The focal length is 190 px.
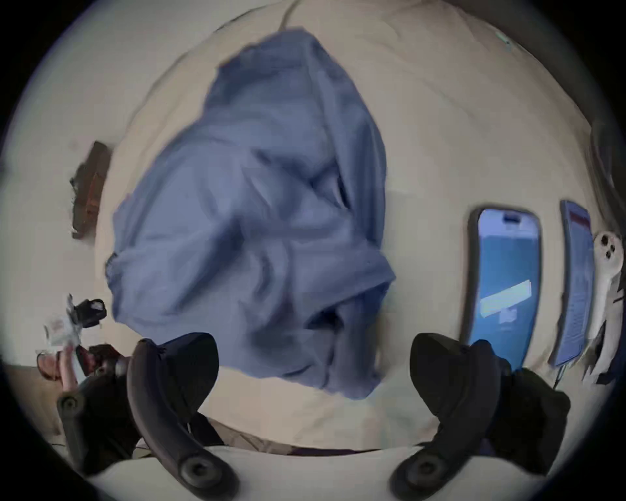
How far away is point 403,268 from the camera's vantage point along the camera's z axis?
0.118 meters

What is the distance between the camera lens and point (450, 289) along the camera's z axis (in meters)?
0.106

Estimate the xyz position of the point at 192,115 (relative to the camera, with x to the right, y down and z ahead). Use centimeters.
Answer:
(-20.6, -23.2, 21.5)

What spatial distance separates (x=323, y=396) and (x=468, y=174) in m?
0.220

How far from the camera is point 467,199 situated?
0.332 feet

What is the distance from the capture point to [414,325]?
0.114 meters

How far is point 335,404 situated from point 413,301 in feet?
0.383

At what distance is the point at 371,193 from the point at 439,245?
2.40 inches

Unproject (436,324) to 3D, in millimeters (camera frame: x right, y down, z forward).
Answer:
(90, 54, 109)

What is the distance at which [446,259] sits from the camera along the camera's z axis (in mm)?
108

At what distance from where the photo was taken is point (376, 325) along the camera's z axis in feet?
0.411

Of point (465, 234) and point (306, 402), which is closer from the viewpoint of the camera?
point (465, 234)

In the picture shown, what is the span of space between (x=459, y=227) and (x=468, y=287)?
0.044 m

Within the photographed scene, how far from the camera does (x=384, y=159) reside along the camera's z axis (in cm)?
12.2

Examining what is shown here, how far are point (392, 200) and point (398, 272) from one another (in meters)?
0.051

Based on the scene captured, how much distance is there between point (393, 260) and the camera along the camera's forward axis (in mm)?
120

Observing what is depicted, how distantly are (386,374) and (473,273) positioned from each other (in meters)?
0.101

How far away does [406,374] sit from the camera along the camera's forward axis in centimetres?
11.3

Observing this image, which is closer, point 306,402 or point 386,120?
point 386,120

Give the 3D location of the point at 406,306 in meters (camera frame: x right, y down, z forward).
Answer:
(0.066, 0.039, 0.117)
